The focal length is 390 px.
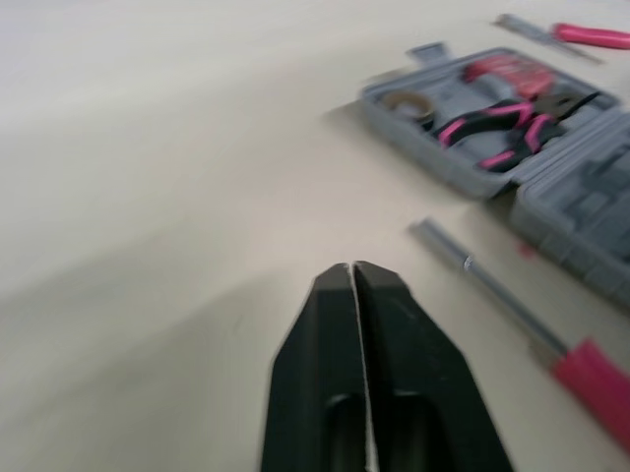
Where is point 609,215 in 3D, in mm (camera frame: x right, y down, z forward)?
(164, -11, 214)

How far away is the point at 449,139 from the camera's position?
9.29 inches

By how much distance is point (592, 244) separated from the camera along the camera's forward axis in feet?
0.585

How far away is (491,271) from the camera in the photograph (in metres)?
0.185

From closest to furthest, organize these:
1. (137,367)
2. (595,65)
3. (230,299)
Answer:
1. (137,367)
2. (230,299)
3. (595,65)

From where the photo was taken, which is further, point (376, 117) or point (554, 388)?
point (376, 117)

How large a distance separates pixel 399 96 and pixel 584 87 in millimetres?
164

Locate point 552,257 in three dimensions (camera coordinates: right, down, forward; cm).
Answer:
(11.8, 1.1, 19.2)

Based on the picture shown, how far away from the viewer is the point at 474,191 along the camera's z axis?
0.216m

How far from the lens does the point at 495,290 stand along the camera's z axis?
177mm

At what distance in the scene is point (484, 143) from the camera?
0.248 metres

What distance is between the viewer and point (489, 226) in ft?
0.676

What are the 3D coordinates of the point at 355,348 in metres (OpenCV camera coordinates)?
(0.007, 0.019, 0.065)

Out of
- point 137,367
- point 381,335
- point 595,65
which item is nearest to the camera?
point 381,335

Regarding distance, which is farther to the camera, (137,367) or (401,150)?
(401,150)

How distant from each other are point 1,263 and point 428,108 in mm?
247

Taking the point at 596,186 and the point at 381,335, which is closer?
the point at 381,335

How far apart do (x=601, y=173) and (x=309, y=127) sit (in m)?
0.185

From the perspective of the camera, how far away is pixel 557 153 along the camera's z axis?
0.235 m

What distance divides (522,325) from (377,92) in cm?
17.8

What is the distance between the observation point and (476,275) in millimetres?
182

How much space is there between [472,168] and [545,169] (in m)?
0.046

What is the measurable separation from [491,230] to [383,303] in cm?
15.4
